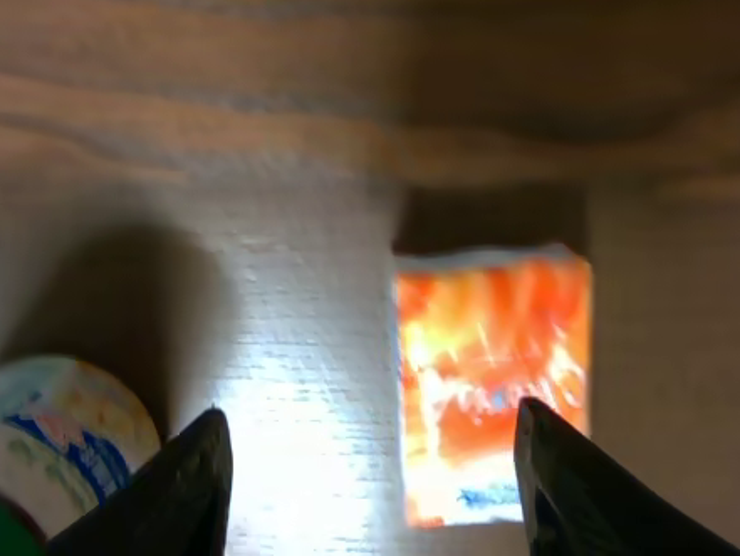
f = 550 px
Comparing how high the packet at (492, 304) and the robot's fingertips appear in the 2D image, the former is higher.
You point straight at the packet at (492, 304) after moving 3 cm to the right and 0 cm up.
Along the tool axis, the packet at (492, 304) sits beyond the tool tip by 5 cm.
